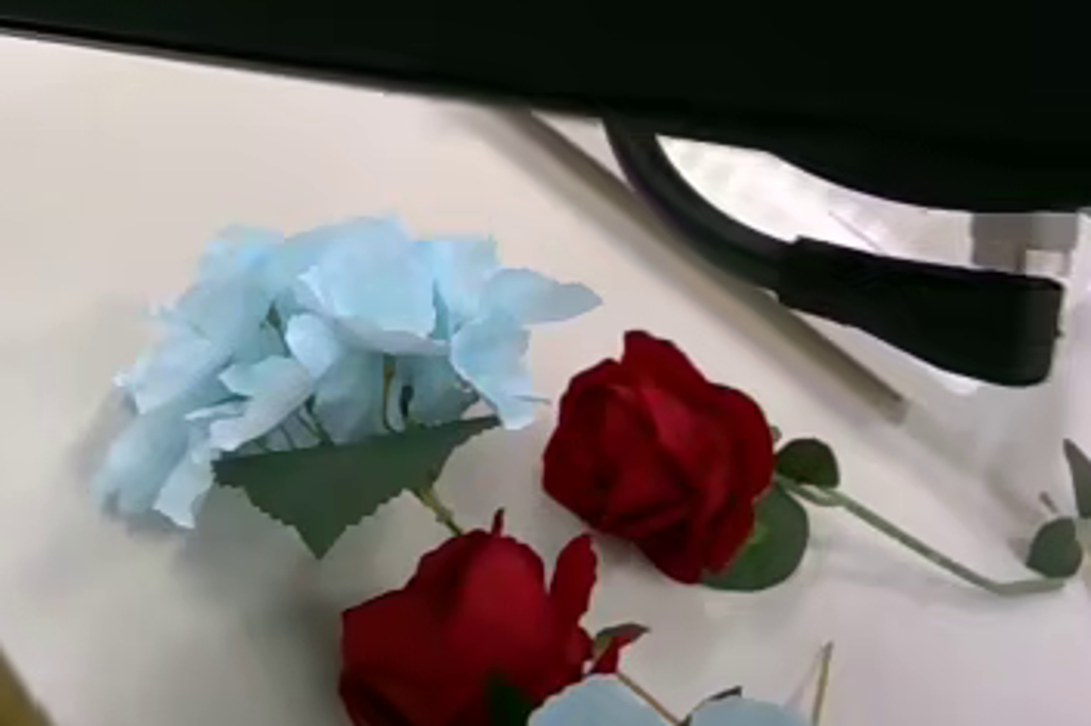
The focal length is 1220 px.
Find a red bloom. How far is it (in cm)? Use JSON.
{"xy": [462, 641], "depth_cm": 33.3}
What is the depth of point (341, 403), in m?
0.354
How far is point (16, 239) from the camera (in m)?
0.462
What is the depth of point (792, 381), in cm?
63.4
